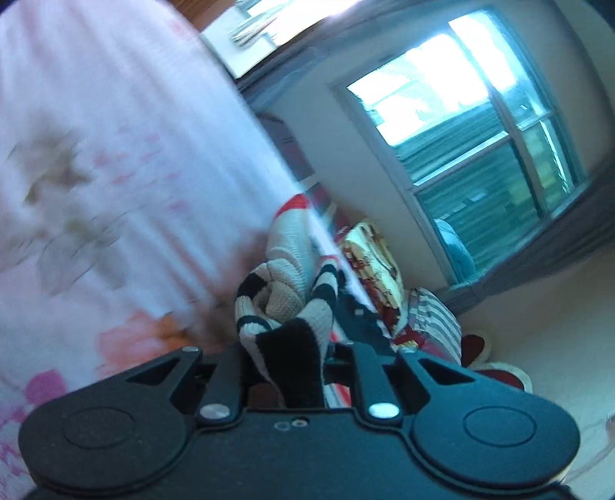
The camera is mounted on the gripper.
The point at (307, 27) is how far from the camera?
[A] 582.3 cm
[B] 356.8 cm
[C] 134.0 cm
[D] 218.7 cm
[C]
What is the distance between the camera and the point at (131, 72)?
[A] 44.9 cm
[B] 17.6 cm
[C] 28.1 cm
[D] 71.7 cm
[B]
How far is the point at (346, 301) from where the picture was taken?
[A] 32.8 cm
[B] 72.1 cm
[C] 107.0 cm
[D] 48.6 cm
[A]
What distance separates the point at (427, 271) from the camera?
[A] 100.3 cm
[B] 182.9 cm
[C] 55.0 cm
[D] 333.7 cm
[B]
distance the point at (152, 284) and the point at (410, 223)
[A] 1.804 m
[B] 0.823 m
[A]
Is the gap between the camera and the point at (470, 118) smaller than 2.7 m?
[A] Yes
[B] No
[A]
